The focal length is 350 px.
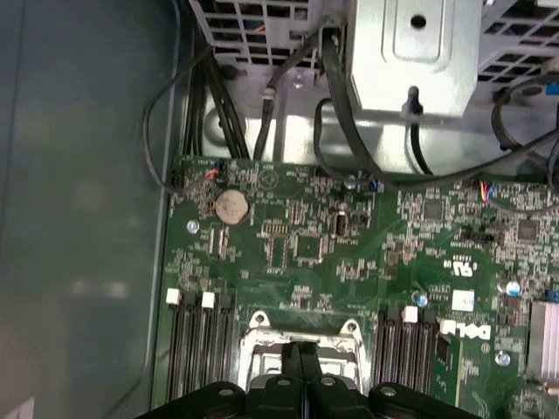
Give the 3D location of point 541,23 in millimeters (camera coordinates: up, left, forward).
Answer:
(86, -118, 155)

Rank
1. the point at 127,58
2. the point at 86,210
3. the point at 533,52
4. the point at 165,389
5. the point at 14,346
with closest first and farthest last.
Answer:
the point at 14,346, the point at 86,210, the point at 127,58, the point at 533,52, the point at 165,389

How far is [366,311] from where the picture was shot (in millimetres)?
211

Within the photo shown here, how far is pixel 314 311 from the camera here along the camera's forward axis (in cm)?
21.2

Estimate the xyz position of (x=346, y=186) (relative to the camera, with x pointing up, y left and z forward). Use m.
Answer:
(0.017, -0.042, 0.214)

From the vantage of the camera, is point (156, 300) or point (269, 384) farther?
point (156, 300)

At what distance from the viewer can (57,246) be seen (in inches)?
4.56

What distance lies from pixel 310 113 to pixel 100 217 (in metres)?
0.14

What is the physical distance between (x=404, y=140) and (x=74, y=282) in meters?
0.20

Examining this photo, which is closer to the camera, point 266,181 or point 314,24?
point 314,24

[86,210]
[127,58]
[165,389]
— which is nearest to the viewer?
[86,210]

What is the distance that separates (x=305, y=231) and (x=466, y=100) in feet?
0.37

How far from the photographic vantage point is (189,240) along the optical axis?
0.706 feet

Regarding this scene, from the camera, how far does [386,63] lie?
0.13 metres

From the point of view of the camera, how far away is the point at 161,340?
0.692 ft

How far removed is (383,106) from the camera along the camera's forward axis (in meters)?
0.13

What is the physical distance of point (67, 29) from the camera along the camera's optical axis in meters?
0.11

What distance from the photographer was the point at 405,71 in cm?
13.2

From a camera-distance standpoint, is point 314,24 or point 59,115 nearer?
point 59,115

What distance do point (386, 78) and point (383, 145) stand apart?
0.326 ft

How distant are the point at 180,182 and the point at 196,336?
3.73 inches

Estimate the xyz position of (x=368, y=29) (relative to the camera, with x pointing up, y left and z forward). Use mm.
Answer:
(72, -35, 133)

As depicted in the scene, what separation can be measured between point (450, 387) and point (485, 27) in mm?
182
